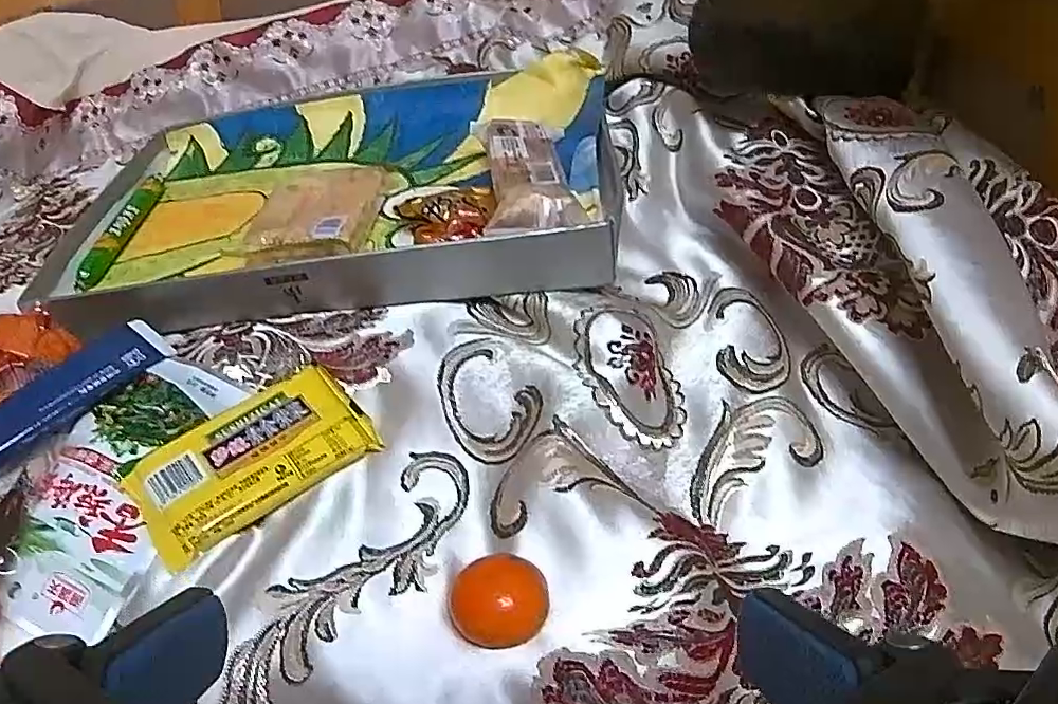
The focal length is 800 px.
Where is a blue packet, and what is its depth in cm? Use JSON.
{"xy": [35, 417], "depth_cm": 34.7}
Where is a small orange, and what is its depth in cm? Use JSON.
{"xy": [497, 598], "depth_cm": 26.3}
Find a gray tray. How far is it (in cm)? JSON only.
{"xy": [368, 284], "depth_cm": 39.9}
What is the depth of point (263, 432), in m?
0.345
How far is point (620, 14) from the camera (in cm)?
56.4
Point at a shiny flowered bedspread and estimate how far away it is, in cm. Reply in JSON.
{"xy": [739, 395], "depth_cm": 34.7}
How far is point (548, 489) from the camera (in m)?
0.310
